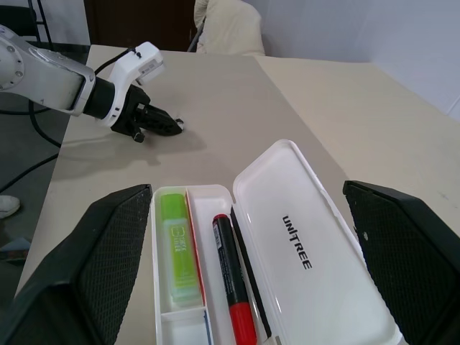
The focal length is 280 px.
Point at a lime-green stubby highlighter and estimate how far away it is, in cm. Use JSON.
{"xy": [181, 264], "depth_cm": 25.8}
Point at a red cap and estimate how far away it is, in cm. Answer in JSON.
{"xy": [240, 310], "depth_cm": 23.1}
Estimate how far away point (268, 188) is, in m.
0.268
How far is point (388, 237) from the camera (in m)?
0.076
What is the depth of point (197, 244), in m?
0.294
